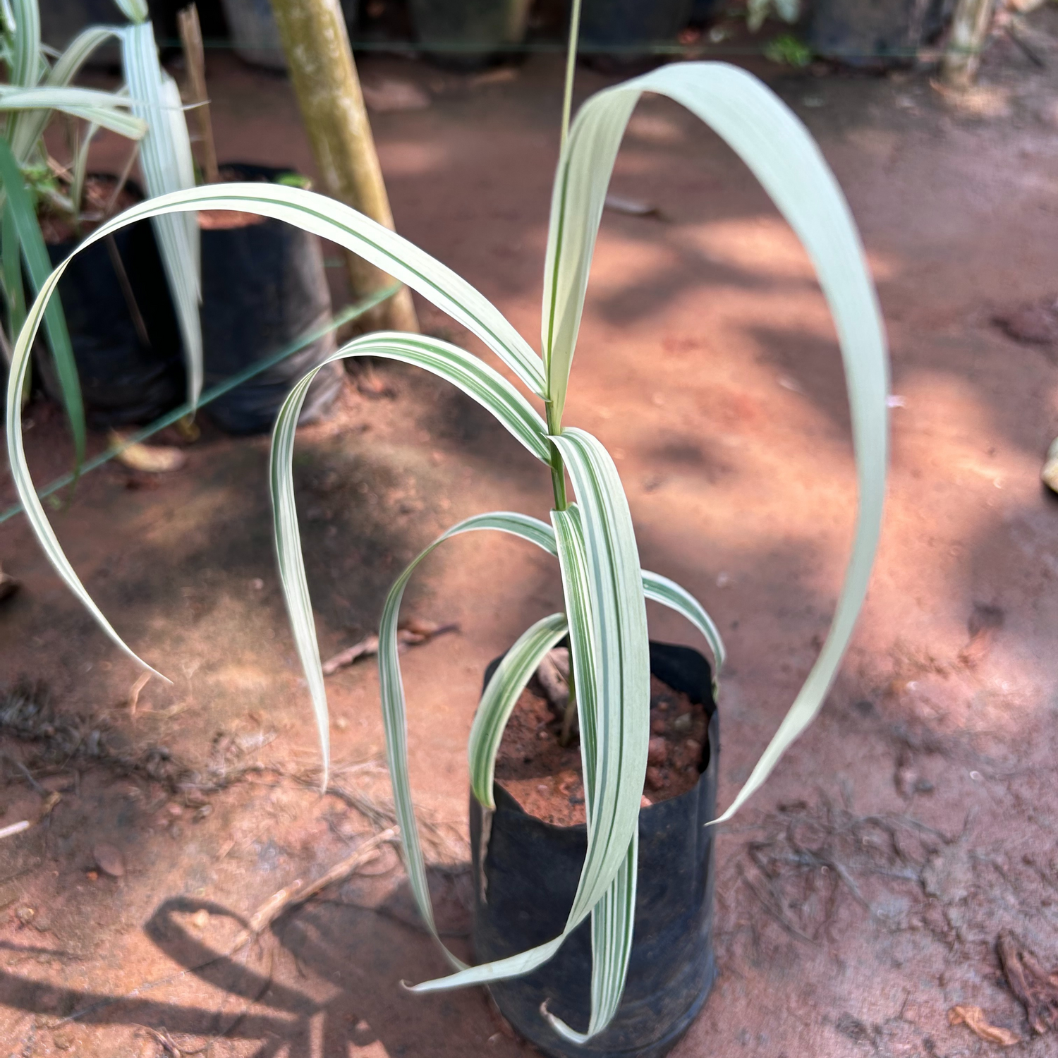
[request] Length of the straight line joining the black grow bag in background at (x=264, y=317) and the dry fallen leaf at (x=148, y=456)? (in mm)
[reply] 127 mm.
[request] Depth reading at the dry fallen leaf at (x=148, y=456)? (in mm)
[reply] 962 mm.
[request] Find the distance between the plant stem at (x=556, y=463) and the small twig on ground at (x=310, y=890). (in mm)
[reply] 307 mm.
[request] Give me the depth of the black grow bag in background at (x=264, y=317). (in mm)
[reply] 944 mm.
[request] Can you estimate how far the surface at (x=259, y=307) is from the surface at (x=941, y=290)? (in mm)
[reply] 555 mm.
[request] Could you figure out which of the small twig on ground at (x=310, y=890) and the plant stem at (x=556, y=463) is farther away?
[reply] The small twig on ground.
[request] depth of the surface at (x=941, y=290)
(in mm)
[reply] 1135 mm.
